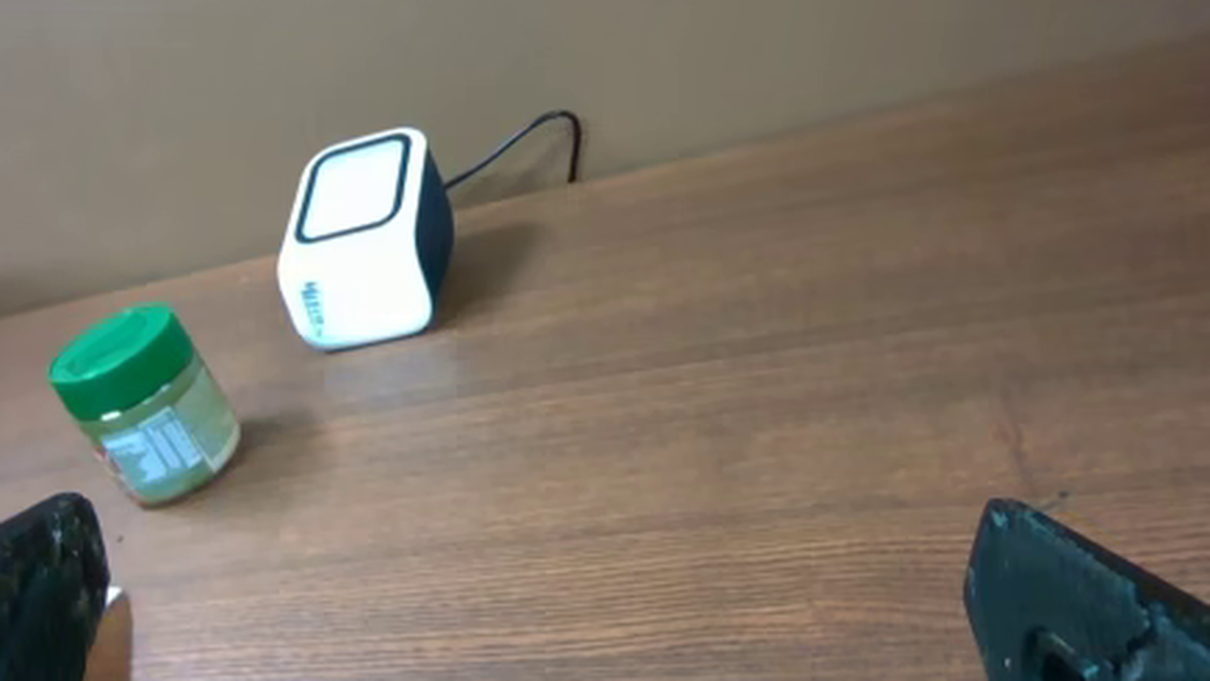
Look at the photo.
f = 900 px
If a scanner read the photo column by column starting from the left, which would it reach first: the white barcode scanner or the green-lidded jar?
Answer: the green-lidded jar
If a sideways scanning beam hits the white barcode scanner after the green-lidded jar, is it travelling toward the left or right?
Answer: right
